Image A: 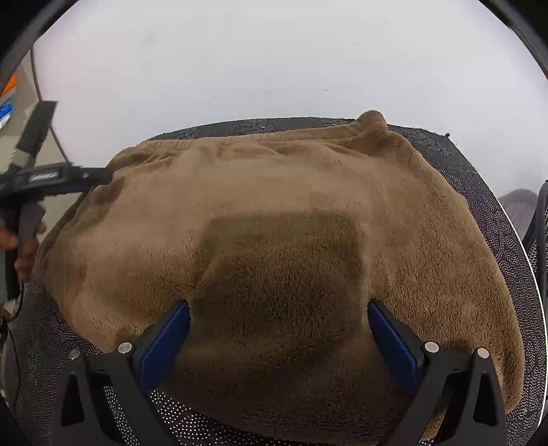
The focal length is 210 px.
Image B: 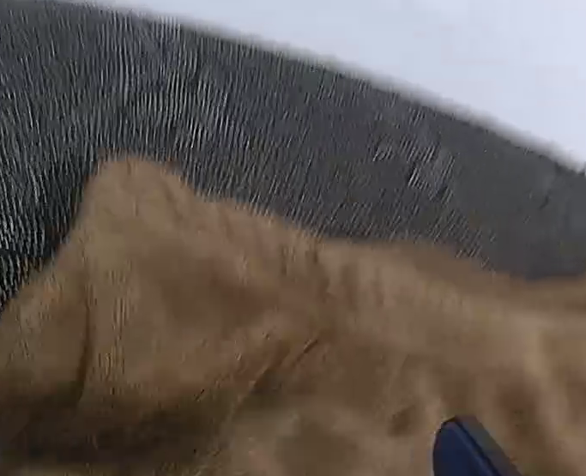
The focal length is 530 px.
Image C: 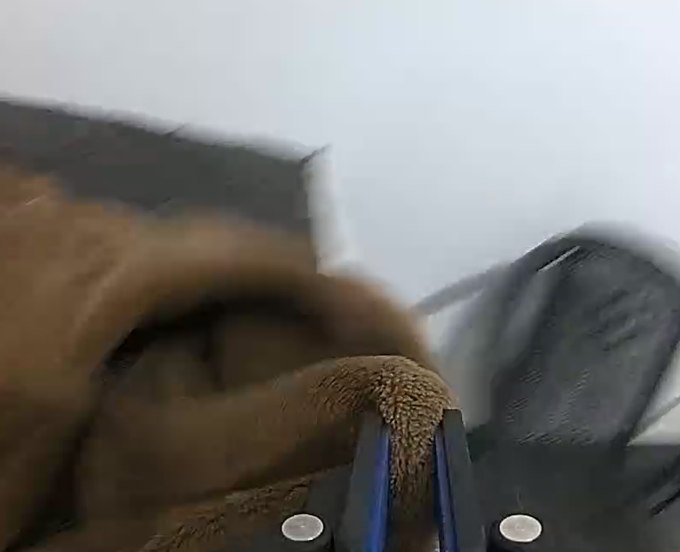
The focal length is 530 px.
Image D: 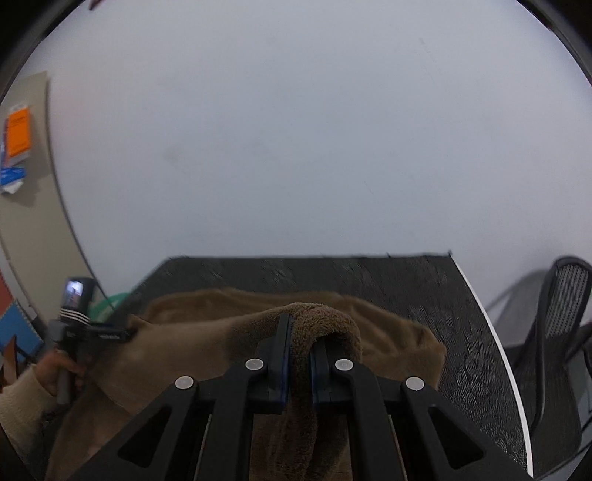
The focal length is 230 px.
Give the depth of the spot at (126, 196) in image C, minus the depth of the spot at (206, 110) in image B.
166 mm
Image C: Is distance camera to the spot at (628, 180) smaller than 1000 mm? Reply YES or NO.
YES
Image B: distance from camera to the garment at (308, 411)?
159 mm
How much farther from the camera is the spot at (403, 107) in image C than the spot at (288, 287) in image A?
435 mm
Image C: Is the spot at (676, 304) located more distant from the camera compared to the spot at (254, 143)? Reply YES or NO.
YES
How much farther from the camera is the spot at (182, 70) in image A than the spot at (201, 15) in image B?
51 mm
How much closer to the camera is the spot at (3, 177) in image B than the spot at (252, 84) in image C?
336 mm
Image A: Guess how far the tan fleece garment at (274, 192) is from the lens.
143 mm
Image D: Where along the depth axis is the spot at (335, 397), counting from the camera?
65 mm
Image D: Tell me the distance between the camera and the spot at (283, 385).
70 mm
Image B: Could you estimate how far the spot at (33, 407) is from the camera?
126 mm
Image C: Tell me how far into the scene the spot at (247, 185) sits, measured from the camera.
486 mm
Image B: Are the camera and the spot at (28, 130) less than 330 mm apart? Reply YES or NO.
YES
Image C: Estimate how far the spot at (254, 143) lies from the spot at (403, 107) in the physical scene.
162 mm
